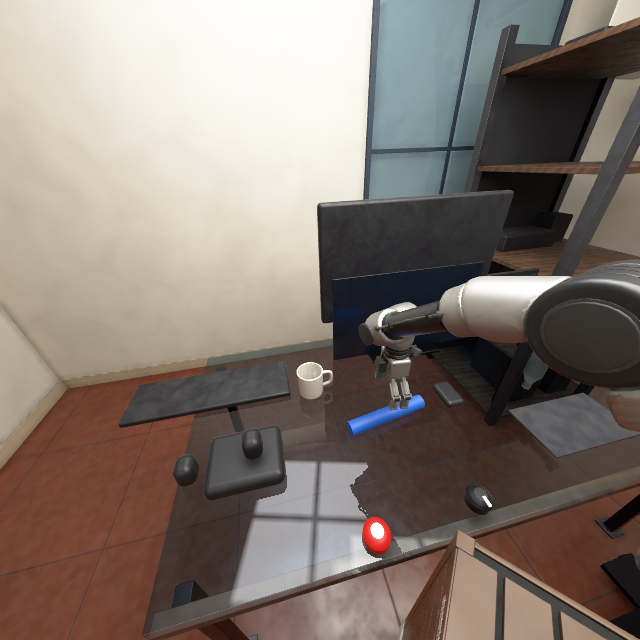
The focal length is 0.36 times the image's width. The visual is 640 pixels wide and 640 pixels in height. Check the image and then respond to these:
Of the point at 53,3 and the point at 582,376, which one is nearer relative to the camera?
the point at 582,376

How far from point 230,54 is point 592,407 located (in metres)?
2.143

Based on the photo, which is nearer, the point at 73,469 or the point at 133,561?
the point at 133,561

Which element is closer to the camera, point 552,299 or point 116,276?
point 552,299

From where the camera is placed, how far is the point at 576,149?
1.519m

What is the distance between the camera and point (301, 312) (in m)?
2.139

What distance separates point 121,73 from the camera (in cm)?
124.3

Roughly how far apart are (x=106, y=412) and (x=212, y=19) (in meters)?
2.388

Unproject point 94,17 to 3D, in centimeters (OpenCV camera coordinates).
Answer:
(-100.5, -134.9, 114.0)

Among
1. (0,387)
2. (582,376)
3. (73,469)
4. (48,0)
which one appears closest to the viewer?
(582,376)

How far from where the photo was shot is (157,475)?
1427 millimetres

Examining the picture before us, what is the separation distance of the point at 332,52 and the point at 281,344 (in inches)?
75.47

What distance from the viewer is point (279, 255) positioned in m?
1.857

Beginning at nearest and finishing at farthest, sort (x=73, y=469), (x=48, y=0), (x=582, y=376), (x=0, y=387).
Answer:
(x=582, y=376), (x=48, y=0), (x=73, y=469), (x=0, y=387)

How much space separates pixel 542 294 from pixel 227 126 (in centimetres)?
174.0

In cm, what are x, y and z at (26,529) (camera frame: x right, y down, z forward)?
(-141.4, 100.9, 123.2)

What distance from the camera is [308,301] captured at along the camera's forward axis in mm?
2100

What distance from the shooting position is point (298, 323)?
2.188 m

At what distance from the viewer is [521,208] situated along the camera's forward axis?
1.663m

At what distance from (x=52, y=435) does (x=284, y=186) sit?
221.2 cm

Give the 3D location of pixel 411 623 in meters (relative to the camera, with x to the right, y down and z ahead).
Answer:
(0.252, 0.837, 0.705)

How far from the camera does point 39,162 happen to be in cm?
134.0

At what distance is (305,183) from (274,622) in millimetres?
2133
